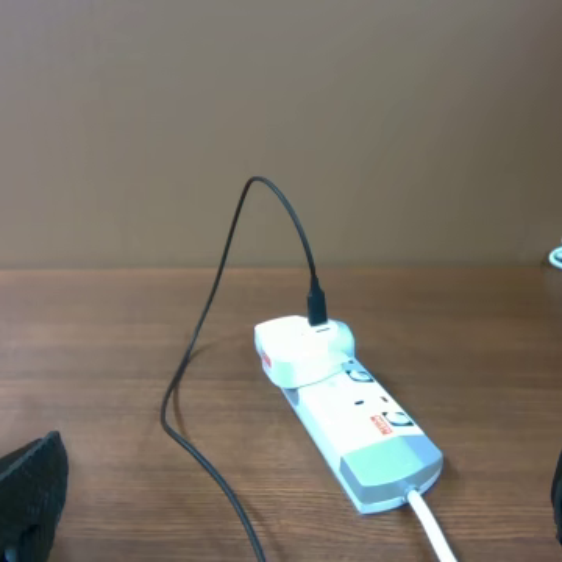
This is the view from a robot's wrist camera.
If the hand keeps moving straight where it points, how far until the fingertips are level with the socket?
8.5 inches

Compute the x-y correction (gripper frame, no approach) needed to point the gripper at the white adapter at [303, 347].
left by 0.3 inches, down by 5.1 inches

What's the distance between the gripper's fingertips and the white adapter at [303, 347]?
11.0 inches

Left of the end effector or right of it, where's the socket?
right

